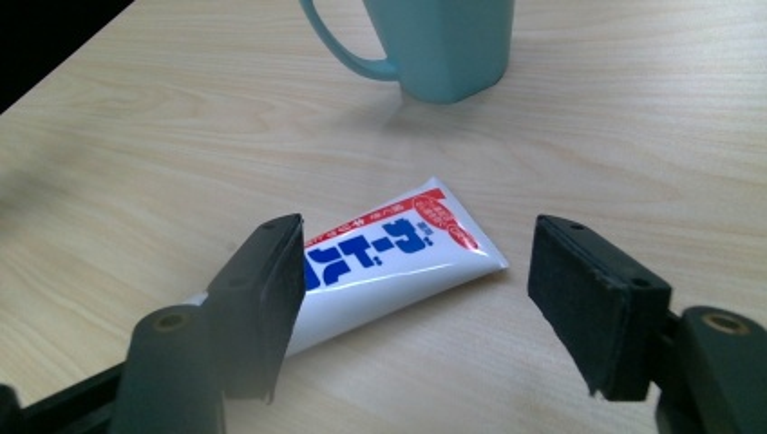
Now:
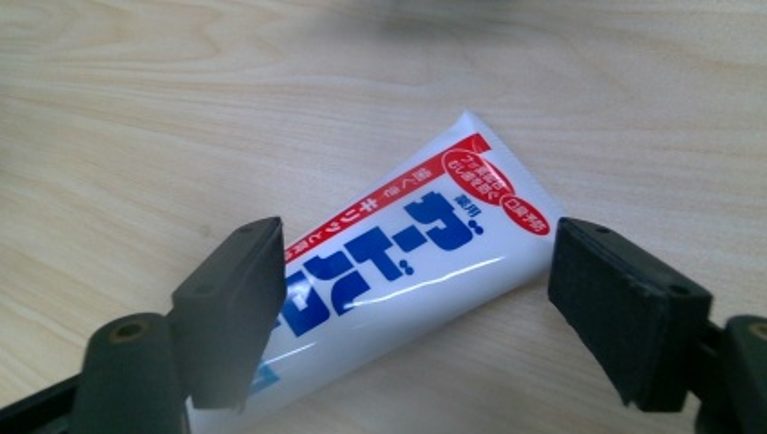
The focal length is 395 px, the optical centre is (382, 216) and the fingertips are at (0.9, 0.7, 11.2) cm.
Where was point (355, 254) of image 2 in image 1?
[344, 249]
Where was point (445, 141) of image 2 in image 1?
[416, 191]
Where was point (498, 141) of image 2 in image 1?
[451, 195]
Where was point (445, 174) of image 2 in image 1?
[413, 209]
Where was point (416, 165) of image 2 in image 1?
[395, 202]
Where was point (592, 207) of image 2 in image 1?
[510, 242]
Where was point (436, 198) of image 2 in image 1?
[405, 222]
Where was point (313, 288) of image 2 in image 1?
[311, 267]
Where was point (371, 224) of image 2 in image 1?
[357, 233]
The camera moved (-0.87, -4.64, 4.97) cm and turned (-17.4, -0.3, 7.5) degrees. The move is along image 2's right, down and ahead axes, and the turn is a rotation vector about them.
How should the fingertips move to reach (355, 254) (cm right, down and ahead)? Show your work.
Match in image 1: (344, 249)
Lens distortion: small
With the camera's turn undone = (344, 249) rotated by (17.4, 0.3, -7.5) degrees = (342, 133)
Parallax in y = 133 - 254 = -121 px
Pixels from centre = 133 - 216 = -83 px
Depth = (focal length · move down - pixels from centre · move ahead) / parallax = (395 · (-4.64) - (-83) · 4.97) / (-121) = (-1832.8 - (-412.51)) / (-121) = -1420.29 / (-121) = 11.7 cm
Right of the camera = (x - centre x) · depth / focal length = (355 - 382) · 11.7 / 395 = -0.8 cm
Down from the camera = (y - centre y) · depth / focal length = (254 - 216) · 11.7 / 395 = 1.1 cm
Offset = (right, down, depth) - fingertips = (-0.8, 1.1, 11.7) - (0.9, 0.7, 11.2) = (-1.7, 0.4, 0.5) cm
Between the fingers? yes
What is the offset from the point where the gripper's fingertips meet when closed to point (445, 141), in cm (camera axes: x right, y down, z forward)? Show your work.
Match in image 1: (416, 191)
Lens distortion: small
With the camera's turn undone = (416, 191) rotated by (17.4, 0.3, -7.5) degrees = (408, 60)
Parallax in y = 60 - 141 = -81 px
Pixels from centre = 60 - 216 = -156 px
Depth = (focal length · move down - pixels from centre · move ahead) / parallax = (395 · (-4.64) - (-156) · 4.97) / (-81) = (-1832.8 - (-775.32)) / (-81) = -1057.48 / (-81) = 13.1 cm
Right of the camera = (x - centre x) · depth / focal length = (445 - 382) · 13.1 / 395 = 2.1 cm
Down from the camera = (y - centre y) · depth / focal length = (141 - 216) · 13.1 / 395 = -2.5 cm
Offset = (right, down, depth) - fingertips = (2.1, -2.5, 13.1) - (0.9, 0.7, 11.2) = (1.2, -3.2, 1.9) cm
Between the fingers? no
